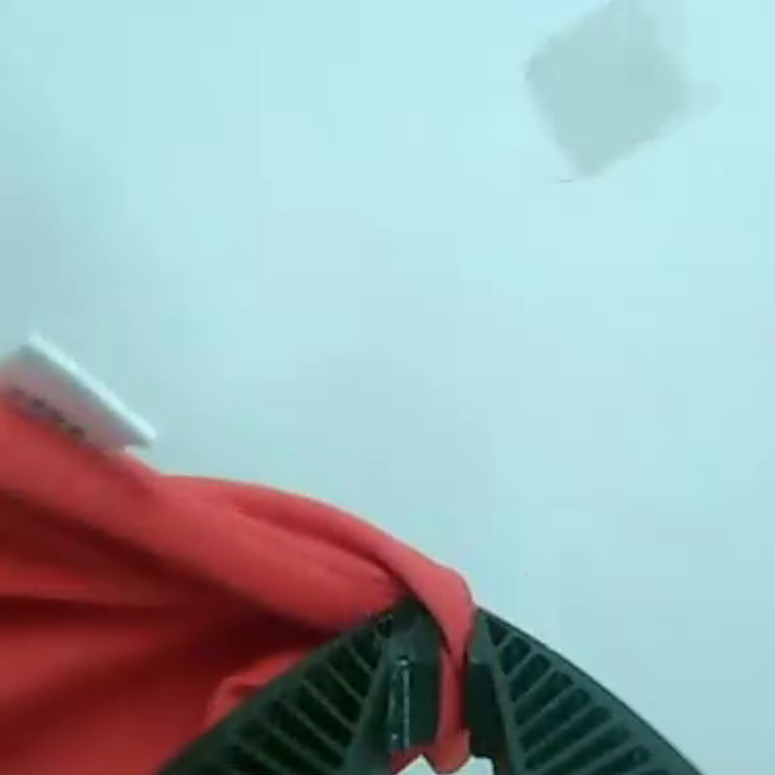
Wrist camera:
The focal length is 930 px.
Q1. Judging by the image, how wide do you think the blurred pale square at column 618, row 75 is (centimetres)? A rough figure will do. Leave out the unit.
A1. 6

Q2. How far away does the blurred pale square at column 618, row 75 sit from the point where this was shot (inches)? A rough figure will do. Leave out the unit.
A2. 17

